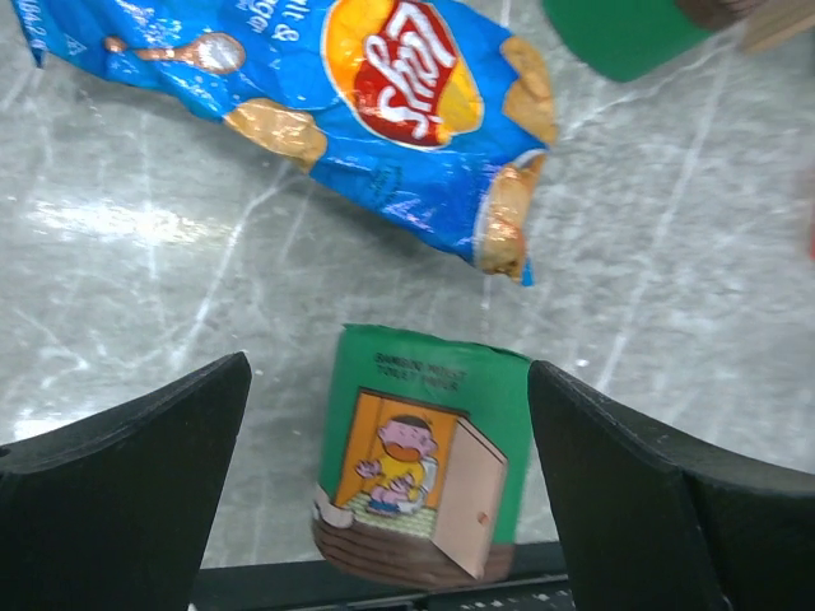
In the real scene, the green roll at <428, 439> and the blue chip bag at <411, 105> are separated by 7 inches, point to point.
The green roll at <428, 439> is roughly 4 inches across.
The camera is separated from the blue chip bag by 10 inches.
